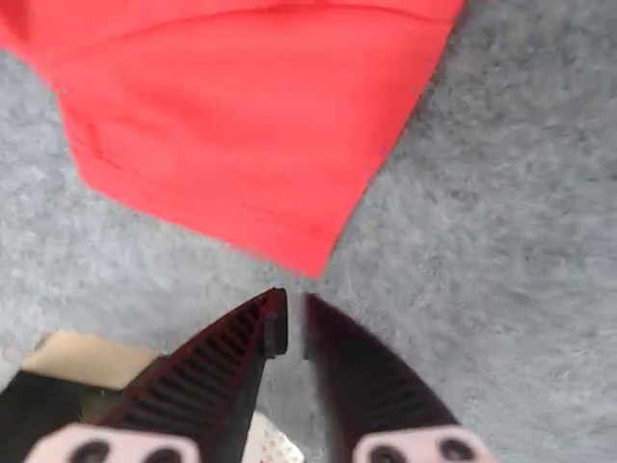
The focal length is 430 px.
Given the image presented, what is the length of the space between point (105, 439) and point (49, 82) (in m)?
0.129

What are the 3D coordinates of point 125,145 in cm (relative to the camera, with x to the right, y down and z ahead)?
(-7.1, -3.2, 16.2)

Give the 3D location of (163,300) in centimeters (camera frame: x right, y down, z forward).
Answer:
(-7.2, 3.2, 20.4)

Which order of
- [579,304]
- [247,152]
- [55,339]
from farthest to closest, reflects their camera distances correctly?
[55,339]
[579,304]
[247,152]

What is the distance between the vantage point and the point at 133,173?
0.167 metres

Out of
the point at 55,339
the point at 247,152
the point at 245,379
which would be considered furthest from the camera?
the point at 55,339

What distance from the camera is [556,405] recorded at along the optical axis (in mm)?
219

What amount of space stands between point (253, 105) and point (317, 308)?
7.2 cm

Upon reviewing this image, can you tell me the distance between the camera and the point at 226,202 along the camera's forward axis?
0.559 feet

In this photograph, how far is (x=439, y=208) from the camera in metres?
0.163

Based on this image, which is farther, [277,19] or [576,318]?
[576,318]

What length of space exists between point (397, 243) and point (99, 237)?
0.125 m

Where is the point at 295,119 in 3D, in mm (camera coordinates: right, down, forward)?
(-8, -38, 148)

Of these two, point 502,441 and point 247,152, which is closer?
point 247,152

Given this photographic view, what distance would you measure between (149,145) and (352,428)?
0.409 feet

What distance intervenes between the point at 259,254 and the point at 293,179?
0.127ft

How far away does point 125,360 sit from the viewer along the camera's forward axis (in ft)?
0.757

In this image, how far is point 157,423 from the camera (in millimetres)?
81

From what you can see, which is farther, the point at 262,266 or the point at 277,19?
the point at 262,266

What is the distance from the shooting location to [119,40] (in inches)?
5.57

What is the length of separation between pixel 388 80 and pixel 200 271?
0.113 m

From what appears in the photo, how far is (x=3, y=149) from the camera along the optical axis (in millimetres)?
165

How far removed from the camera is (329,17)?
0.131m
